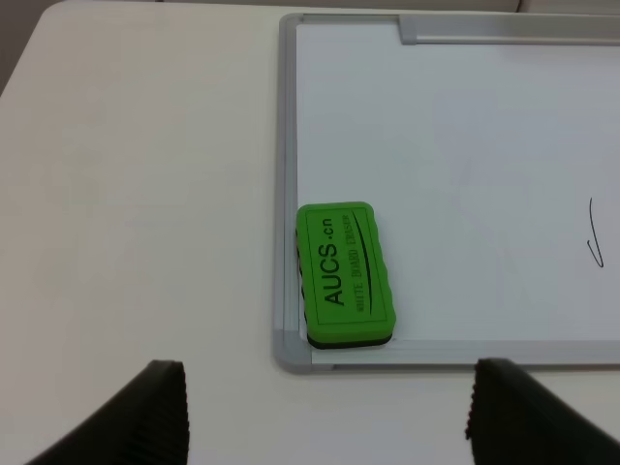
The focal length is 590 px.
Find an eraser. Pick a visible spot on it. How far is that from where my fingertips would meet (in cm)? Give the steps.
Where the fingertips would meet: pixel (331, 379), depth ≈ 12.4 cm
Eraser: pixel (346, 275), depth ≈ 41.3 cm
Forward = object depth - fingertip depth = 41.3 - 12.4 = 28.9 cm
Right of the fingertips ≈ 1.8 cm
Down from the fingertips ≈ -0.3 cm
Distance = √(forward² + right² + down²) = √(28.9² + 1.8² + (-0.3)²) = 29.0 cm
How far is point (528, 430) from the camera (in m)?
0.093
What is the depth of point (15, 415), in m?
0.375
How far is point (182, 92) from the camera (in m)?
0.563
